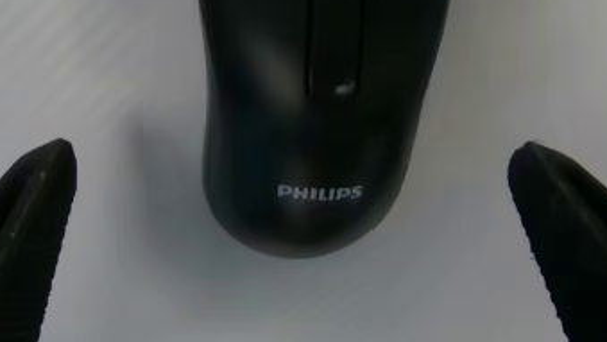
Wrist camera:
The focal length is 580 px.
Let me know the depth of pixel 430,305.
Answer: 8.1in.
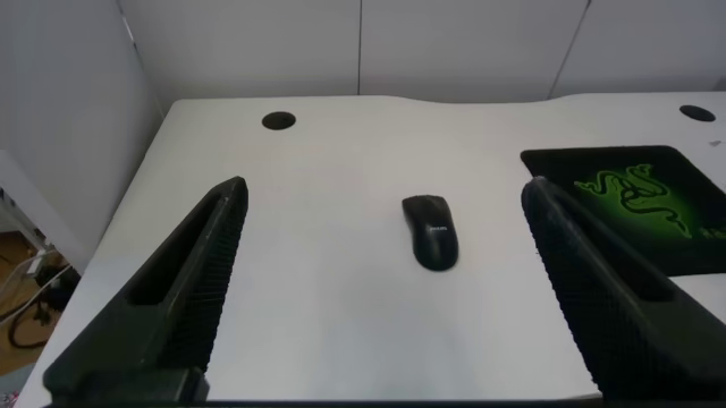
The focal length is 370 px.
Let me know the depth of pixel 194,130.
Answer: 24.3in.
